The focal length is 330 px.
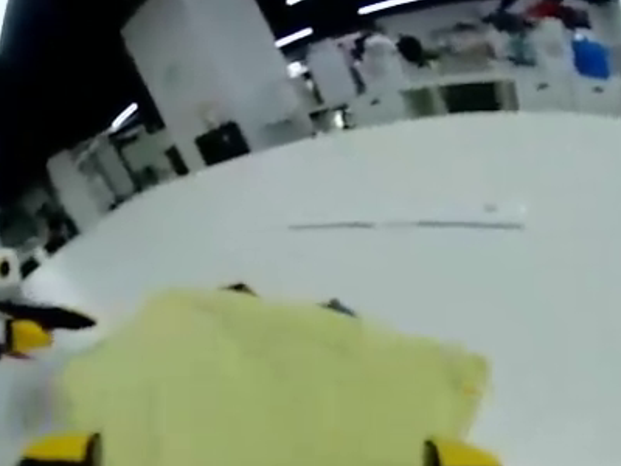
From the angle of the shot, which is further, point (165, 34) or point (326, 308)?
point (165, 34)

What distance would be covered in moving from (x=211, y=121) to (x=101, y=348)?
2.735 m

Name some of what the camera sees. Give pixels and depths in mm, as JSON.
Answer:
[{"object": "strip", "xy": [469, 224], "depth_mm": 315}]

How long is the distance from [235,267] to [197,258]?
103 millimetres

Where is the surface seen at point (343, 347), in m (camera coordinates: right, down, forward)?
(0.025, 0.078, 0.217)

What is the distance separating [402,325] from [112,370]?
0.288m

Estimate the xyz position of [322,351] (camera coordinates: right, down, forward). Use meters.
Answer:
(0.010, 0.083, 0.220)

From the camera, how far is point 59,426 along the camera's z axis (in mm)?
210

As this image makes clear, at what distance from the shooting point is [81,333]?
38.1 centimetres

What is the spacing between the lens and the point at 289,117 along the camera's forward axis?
264.2 centimetres

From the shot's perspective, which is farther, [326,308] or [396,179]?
[396,179]

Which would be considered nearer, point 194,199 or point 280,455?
point 280,455

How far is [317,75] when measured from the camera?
2300 millimetres

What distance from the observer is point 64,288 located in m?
0.641

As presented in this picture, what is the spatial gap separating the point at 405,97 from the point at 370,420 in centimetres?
235.8

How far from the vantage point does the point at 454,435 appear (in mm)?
136

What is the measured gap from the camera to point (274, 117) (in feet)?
8.981

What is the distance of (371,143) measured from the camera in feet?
2.461
